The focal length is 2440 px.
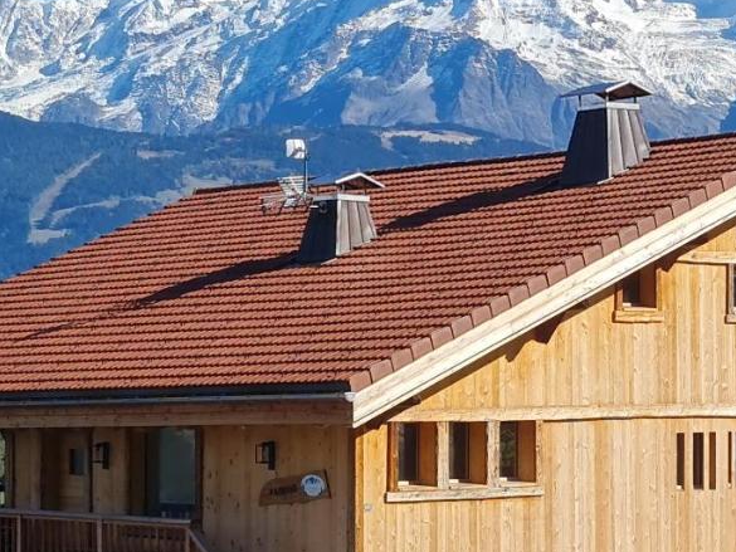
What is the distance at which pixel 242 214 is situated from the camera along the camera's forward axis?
108 ft

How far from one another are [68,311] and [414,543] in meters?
8.04

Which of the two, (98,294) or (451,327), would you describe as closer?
(451,327)

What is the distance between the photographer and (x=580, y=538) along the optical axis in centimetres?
2600

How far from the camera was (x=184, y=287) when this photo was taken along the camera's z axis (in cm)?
3003

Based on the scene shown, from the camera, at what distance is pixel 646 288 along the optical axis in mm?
26965

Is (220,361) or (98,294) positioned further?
(98,294)

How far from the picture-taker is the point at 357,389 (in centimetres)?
2292

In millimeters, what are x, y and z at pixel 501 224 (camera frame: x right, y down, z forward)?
(1509, -584, 27582)

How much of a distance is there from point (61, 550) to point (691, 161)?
27.2ft

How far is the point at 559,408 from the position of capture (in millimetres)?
25877

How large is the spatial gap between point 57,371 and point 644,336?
21.7 ft

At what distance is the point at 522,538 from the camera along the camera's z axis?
25.5 meters

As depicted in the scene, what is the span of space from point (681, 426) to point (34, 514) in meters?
7.20

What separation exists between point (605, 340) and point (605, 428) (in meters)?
0.96

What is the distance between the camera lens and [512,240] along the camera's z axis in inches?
1049

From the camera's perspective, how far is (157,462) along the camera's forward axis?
90.9 ft

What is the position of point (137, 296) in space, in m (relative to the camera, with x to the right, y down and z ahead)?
(-2.86, 0.25, 30.51)

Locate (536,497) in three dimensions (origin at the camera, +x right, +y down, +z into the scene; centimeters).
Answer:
(177, 233, 2563)

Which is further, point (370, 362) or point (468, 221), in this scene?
point (468, 221)

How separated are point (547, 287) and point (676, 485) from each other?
3606 mm
